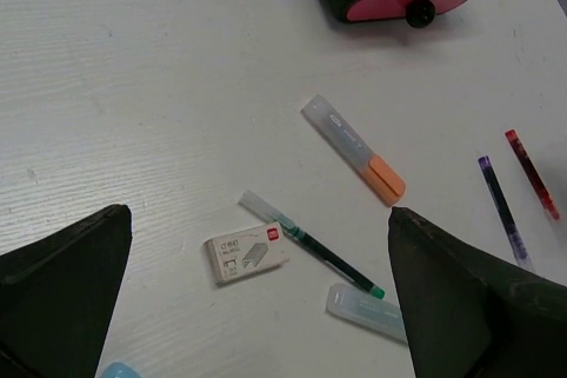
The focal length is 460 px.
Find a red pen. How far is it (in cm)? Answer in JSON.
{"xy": [529, 168], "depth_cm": 52.5}
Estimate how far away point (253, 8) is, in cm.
41.7
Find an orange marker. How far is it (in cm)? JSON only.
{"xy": [327, 121], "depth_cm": 40.0}
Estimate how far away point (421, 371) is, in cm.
11.5
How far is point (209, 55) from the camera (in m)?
0.38
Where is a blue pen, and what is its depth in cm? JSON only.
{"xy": [513, 236], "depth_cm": 47.5}
